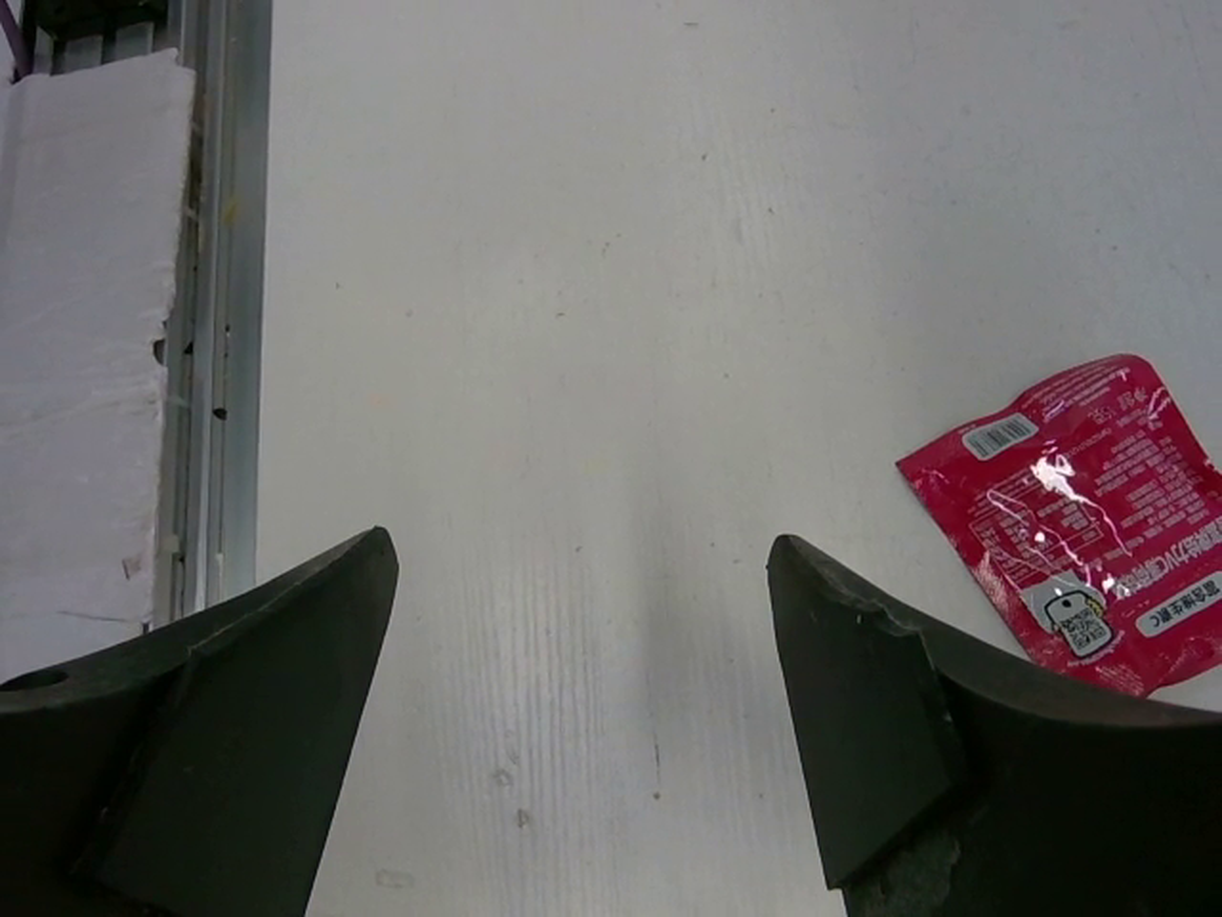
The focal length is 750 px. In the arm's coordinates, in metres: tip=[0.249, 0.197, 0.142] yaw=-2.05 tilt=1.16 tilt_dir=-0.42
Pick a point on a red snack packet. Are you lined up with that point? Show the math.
Red snack packet: pixel (1075, 497)
Spot straight below the gripper: (643, 607)
Error right in the picture ≈ 0.147 m
Error up in the picture ≈ 0.034 m
Picture right, in the arm's axes = (cos(yaw), sin(yaw)) = (cos(-2.05), sin(-2.05)) = (-0.461, -0.887)
Picture up, in the arm's axes = (-sin(yaw), cos(yaw)) = (0.887, -0.461)
Move = error right × picture right + error up × picture up = 0.147 × (-0.461, -0.887) + 0.034 × (0.887, -0.461) = (-0.038, -0.146) m
Goal = tip + move = (0.249, 0.197) + (-0.038, -0.146) = (0.211, 0.051) m
Length of the move = √((-0.038)² + (-0.146)²) = 0.151 m
Lined up (within 0.02 m)? 0.151 ≥ 0.02, so no
